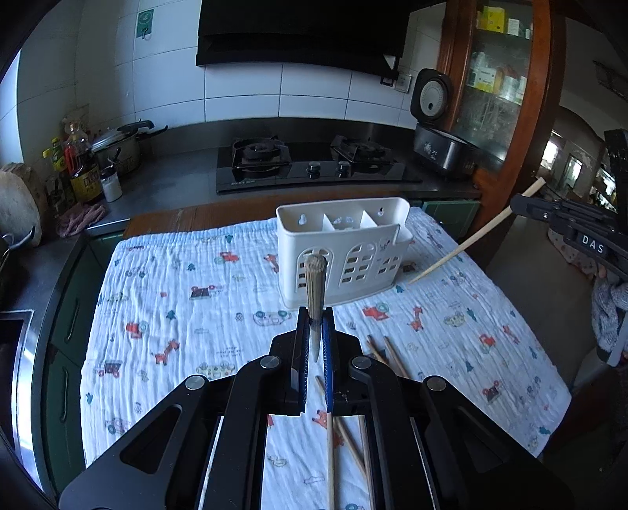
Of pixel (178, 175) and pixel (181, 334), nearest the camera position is pixel (181, 334).
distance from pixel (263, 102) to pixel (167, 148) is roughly 462 millimetres
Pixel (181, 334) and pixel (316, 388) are 200 millimetres apart.
